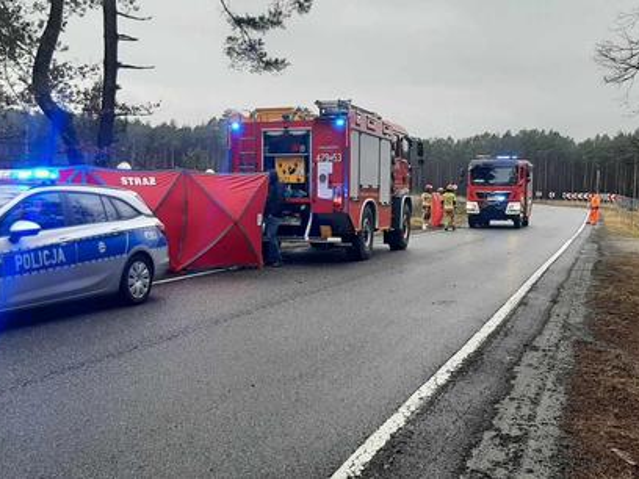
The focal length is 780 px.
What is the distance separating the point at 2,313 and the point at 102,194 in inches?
82.8

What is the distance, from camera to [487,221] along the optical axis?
33.7 meters

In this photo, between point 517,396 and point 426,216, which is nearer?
point 517,396

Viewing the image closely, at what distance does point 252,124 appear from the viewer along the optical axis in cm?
1600

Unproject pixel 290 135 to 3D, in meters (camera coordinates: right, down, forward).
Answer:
(-0.59, -2.11, 15.78)

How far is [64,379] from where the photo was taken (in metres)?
5.82

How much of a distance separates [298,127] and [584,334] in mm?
8360

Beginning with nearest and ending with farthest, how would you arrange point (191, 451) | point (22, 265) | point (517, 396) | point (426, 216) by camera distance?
point (191, 451), point (517, 396), point (22, 265), point (426, 216)

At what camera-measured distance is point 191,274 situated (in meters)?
12.9

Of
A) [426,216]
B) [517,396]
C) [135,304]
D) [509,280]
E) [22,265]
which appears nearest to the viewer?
[517,396]

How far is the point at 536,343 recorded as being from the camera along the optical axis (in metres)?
7.96

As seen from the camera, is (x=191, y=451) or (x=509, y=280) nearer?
(x=191, y=451)

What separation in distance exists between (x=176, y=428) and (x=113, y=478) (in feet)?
2.91

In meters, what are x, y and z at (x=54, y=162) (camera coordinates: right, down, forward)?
(-6.55, -1.92, 18.71)

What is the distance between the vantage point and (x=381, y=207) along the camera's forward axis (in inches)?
698

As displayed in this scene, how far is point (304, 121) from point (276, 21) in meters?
5.35

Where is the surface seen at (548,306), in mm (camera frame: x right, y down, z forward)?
(3017, 880, 10583)

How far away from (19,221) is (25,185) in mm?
1023

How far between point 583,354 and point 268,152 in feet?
31.6

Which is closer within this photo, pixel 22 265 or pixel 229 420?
pixel 229 420

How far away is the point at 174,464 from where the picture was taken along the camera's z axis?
13.6 feet

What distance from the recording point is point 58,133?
717 inches

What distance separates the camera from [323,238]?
50.9 feet
